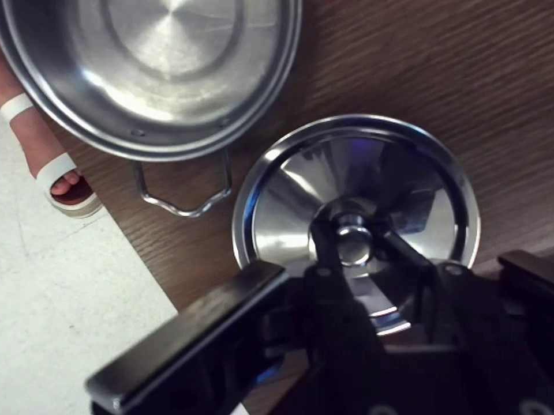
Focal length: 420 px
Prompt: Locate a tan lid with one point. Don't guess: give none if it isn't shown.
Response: none

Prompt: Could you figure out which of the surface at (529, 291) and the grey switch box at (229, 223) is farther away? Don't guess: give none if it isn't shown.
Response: none

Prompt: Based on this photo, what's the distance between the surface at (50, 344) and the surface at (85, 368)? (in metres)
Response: 0.110 meters.

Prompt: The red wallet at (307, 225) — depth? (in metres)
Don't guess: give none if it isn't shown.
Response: none

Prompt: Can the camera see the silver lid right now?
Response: Yep.

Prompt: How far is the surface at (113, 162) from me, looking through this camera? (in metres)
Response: 0.185 meters.

